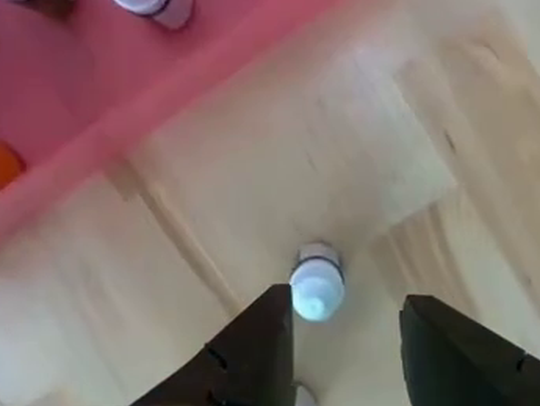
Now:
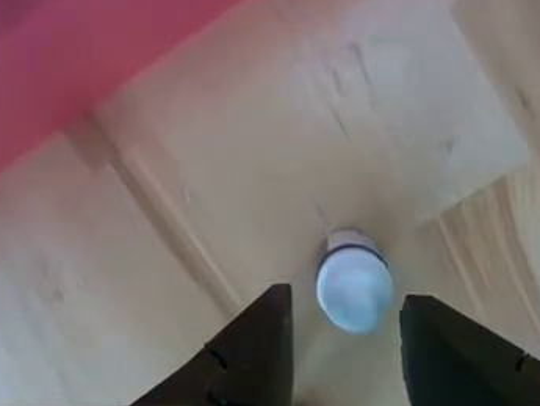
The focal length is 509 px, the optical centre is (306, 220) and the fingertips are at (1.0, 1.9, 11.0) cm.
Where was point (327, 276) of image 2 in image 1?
[298, 279]
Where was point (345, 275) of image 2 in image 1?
[311, 278]
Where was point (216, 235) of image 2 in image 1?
[218, 247]
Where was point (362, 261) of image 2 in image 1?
[323, 268]
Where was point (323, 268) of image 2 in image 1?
[295, 273]
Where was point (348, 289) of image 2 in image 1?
[313, 288]
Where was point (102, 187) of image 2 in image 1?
[132, 211]
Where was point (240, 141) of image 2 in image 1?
[236, 176]
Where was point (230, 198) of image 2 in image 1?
[229, 219]
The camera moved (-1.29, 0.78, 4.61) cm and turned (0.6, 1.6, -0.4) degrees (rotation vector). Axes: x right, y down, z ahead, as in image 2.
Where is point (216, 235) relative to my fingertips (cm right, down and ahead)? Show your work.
In image 1: (218, 247)
Lens distortion: small
Corrected for the turn = (218, 247) rotated by (-0.6, -1.6, 0.4) degrees = (203, 252)
Shift in y = 252 − 235 = 17 px
Pixels from centre = 252 − 220 = 32 px
Depth = (focal length × move down − pixels from centre × move ahead) / shift = (509 × 0.78 − 32 × 4.61) / 17 = (397.02 − 147.52) / 17 = 249.5 / 17 = 14.7 cm
Right of the camera = (x − centre x) × depth / focal length = (216 − 306) × 14.7 / 509 = -2.6 cm
Down from the camera = (y − centre y) × depth / focal length = (235 − 220) × 14.7 / 509 = 0.4 cm
From the fingertips = (right, down, depth) − fingertips = (-2.6, 0.4, 14.7) − (1.0, 1.9, 11.0) = (-3.6, -1.5, 3.7) cm
Would closing now pinch that exact spot? no
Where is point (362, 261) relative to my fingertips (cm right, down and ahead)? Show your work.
In image 1: (323, 268)
Lens distortion: small
Corrected for the turn = (323, 268) rotated by (-0.6, -1.6, 0.4) degrees = (308, 273)
Shift in x = 308 − 362 = -54 px
Pixels from centre = 308 − 306 = 2 px
Depth = (focal length × move right − pixels from centre × move ahead) / shift = (509 × (-1.29) − 2 × 4.61) / (-54) = (-656.61 − 9.22) / (-54) = -665.83 / (-54) = 12.3 cm
Right of the camera = (x − centre x) × depth / focal length = (362 − 306) × 12.3 / 509 = 1.4 cm
Down from the camera = (y − centre y) × depth / focal length = (261 − 220) × 12.3 / 509 = 1.0 cm
From the fingertips = (right, down, depth) − fingertips = (1.4, 1.0, 12.3) − (1.0, 1.9, 11.0) = (0.4, -0.9, 1.3) cm
Would closing now pinch that exact spot? no
